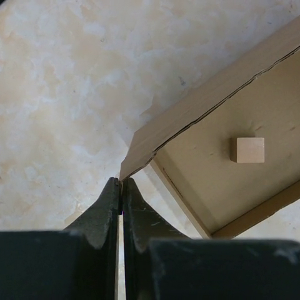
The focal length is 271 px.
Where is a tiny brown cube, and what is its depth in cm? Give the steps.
Position in the image: (250, 150)
Edges: (247, 137), (247, 163)
Span in the image = 163 - 137 = 26 px
Physical span ≈ 2.4 cm
Distance = focal length · physical span / span in the image = 271 · 2.4 / 26 = 25.0 cm
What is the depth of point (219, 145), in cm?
28.2
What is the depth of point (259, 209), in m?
0.275
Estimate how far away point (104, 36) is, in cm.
29.4
